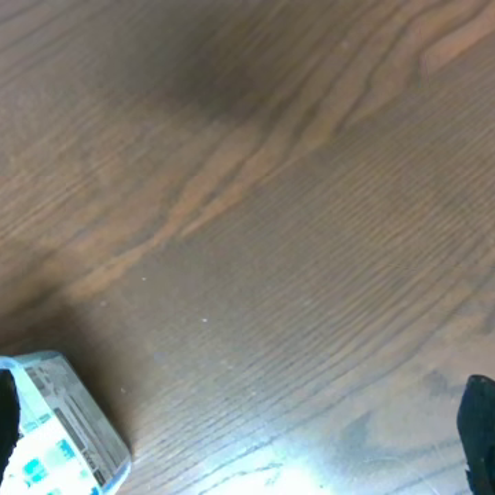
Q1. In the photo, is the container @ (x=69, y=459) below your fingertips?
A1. yes

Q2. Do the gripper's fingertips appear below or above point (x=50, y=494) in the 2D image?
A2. above

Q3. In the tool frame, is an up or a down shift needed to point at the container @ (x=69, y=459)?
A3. down

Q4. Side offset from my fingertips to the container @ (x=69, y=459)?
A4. 10.5cm to the left

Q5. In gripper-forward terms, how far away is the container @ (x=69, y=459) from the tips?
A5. 12.2cm

